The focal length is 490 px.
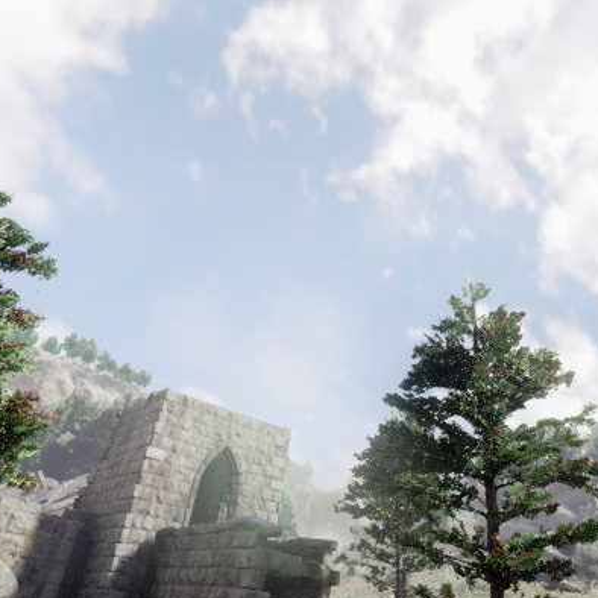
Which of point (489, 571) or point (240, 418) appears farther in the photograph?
point (240, 418)

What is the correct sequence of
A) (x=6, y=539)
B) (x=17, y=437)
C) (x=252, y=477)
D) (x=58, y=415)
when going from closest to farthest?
(x=17, y=437) < (x=6, y=539) < (x=252, y=477) < (x=58, y=415)

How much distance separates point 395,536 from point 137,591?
10.6 m

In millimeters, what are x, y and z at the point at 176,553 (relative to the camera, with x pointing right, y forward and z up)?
(-3502, 15964, -7647)

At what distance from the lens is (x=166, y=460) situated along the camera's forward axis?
18412 millimetres

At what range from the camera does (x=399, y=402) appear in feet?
45.6

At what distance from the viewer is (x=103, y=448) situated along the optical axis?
21.4m

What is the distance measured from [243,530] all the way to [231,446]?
634 cm

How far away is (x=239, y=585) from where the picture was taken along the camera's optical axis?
12939 mm

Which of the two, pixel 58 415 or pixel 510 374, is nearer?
pixel 510 374

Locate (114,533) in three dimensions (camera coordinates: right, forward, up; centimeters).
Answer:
(-568, 1712, -744)

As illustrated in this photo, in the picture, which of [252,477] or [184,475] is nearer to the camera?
[184,475]

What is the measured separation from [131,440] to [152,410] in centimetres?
153

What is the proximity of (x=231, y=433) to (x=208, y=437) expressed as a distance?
101 centimetres

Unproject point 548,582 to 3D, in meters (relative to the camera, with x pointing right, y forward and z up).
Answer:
(18.92, 35.59, -21.15)

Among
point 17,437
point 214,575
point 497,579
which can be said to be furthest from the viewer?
point 214,575

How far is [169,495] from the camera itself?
712 inches

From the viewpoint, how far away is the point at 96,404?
66.1m

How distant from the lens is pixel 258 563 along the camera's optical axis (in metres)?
12.8

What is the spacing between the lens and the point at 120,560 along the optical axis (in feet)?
54.3

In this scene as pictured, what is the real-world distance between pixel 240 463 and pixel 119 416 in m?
5.71

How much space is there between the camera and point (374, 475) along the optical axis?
41.5 feet

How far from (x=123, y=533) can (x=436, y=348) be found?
11.5 m
